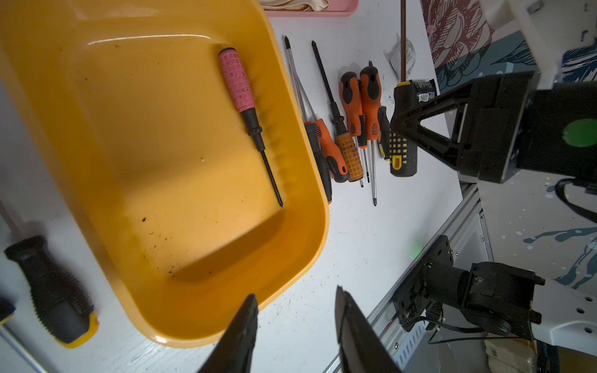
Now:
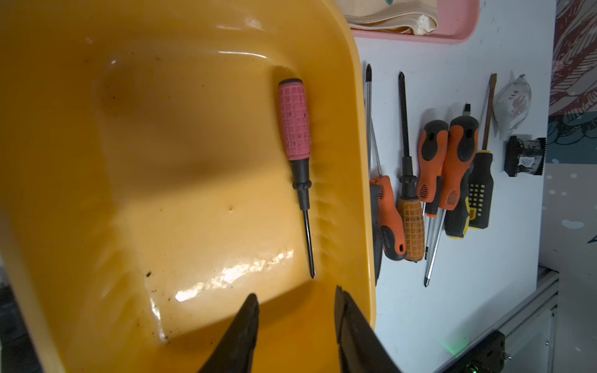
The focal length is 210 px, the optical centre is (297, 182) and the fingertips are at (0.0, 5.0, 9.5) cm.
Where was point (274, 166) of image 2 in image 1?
[230, 121]
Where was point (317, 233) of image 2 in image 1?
[277, 170]
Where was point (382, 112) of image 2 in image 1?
[306, 72]
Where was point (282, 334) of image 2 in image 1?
[265, 254]
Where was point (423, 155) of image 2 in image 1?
[344, 100]
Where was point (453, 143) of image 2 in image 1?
[363, 87]
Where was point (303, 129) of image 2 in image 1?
[245, 84]
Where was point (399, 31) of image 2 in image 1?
[301, 10]
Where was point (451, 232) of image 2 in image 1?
[381, 156]
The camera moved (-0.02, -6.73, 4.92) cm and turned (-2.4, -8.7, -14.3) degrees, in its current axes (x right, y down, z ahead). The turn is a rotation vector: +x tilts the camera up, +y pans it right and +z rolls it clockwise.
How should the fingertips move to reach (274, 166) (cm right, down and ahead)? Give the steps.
In image 1: (230, 121)
Lens distortion: small
Corrected for the turn = (230, 121) rotated by (2.4, 8.7, 14.3) degrees = (280, 103)
Shift in y = 103 - 166 = -63 px
Pixels from centre = 103 - 182 = -79 px
Depth = (focal length * move down - pixels from centre * move ahead) / shift = (210 * (-6.73) - (-79) * 4.92) / (-63) = (-1413.3 - (-388.68)) / (-63) = -1024.62 / (-63) = 16.3 cm
Right of the camera = (x - centre x) * depth / focal length = (274 - 297) * 16.3 / 210 = -1.8 cm
Down from the camera = (y - centre y) * depth / focal length = (166 - 182) * 16.3 / 210 = -1.2 cm
From the fingertips = (right, down, depth) - fingertips = (-1.8, -1.2, 16.3) - (0.0, 5.0, 9.5) = (-1.8, -6.2, 6.8) cm
Would the fingertips close on that exact spot? no
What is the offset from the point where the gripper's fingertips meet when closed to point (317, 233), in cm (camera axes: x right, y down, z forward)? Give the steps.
In image 1: (277, 170)
Lens distortion: small
Corrected for the turn = (277, 170) rotated by (2.4, 8.7, 14.3) degrees = (313, 161)
Shift in y = 161 - 233 = -72 px
Pixels from centre = 161 - 182 = -21 px
Depth = (focal length * move down - pixels from centre * move ahead) / shift = (210 * (-6.73) - (-21) * 4.92) / (-72) = (-1413.3 - (-103.32)) / (-72) = -1309.98 / (-72) = 18.2 cm
Right of the camera ≈ 1.8 cm
Down from the camera ≈ 4.1 cm
From the fingertips = (right, down, depth) - fingertips = (1.8, 4.1, 18.2) - (0.0, 5.0, 9.5) = (1.8, -0.9, 8.7) cm
Would the fingertips close on that exact spot? no
